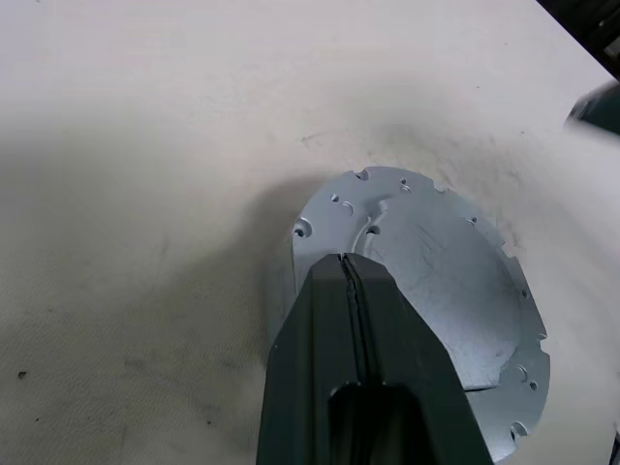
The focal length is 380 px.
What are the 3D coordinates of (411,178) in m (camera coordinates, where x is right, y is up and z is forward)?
(0.038, 0.020, 0.136)

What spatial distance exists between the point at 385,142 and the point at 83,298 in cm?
15.4

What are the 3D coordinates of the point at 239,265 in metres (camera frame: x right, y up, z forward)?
(-0.023, -0.011, 0.129)

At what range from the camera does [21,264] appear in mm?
102

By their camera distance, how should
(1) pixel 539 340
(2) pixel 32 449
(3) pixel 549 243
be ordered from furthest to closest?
(3) pixel 549 243 > (1) pixel 539 340 > (2) pixel 32 449

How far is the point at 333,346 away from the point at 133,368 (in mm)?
69

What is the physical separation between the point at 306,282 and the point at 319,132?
0.12m

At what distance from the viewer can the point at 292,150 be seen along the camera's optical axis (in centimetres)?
16.5

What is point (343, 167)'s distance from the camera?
175 mm

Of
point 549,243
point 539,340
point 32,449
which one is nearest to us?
point 32,449

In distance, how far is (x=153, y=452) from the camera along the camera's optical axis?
95 mm

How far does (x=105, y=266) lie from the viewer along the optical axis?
111mm

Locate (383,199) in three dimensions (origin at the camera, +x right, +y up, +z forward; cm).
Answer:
(2.6, 1.2, 12.6)

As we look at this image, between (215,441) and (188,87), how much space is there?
5.19 inches

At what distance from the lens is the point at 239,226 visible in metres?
0.14

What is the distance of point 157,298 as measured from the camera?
4.44 inches

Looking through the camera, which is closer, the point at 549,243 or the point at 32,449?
the point at 32,449

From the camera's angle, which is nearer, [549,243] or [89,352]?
[89,352]

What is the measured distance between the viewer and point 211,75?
0.541ft

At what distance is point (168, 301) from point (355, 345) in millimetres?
72

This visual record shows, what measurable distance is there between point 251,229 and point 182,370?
53 mm

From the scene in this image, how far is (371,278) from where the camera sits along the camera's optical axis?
7.7cm
